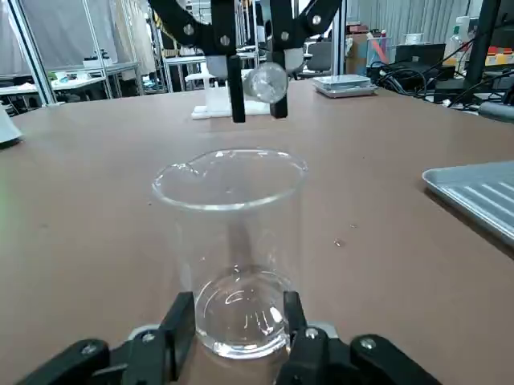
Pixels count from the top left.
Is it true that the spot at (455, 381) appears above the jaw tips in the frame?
No.
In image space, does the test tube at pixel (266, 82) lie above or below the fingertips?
The test tube at pixel (266, 82) appears above the fingertips in the shot.
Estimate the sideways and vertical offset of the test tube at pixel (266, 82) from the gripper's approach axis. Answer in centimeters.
Shift 1.4 centimeters to the right and 13.0 centimeters up.
